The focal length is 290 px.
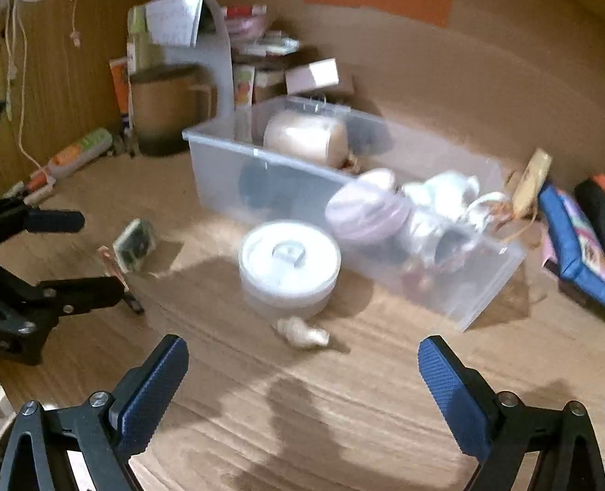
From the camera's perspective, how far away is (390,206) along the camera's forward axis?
0.158 meters

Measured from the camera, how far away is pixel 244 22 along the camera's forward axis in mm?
283

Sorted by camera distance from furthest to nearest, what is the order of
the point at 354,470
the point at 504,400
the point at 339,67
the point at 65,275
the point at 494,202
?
the point at 339,67 > the point at 65,275 > the point at 494,202 > the point at 354,470 > the point at 504,400

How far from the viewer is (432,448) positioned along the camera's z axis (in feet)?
0.380

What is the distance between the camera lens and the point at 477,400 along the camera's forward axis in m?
0.061

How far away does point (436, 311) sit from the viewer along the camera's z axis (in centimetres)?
18.8

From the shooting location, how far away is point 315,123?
0.251m

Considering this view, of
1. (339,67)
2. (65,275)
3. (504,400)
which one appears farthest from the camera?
(339,67)

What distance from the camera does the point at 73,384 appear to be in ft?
0.381

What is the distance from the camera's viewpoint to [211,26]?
9.94 inches

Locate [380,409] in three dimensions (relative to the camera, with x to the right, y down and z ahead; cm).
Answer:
(4.3, 9.0, 13.5)

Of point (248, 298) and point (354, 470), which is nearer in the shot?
point (354, 470)

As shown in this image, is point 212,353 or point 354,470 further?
point 212,353

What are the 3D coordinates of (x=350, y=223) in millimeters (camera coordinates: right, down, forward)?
(31, -14, 183)

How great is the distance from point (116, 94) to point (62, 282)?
0.410 meters

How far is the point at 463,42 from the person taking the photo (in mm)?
256

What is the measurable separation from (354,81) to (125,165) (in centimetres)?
33.6

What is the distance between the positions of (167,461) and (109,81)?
1.645 feet

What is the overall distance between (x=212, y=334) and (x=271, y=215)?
100mm

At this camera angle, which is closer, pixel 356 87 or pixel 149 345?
pixel 149 345

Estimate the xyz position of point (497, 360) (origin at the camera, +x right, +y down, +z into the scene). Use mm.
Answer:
(142, 82, 159)

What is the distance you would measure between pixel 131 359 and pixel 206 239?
0.113 m

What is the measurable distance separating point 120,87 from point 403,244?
47.6 cm
